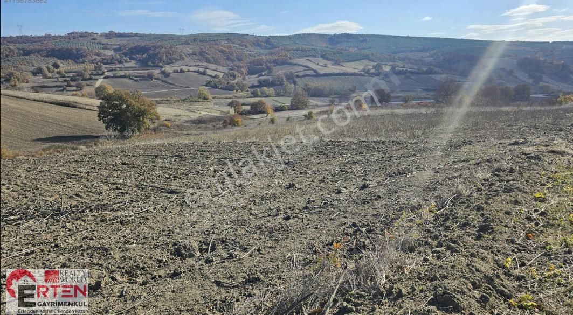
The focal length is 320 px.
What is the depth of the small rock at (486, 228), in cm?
450.0
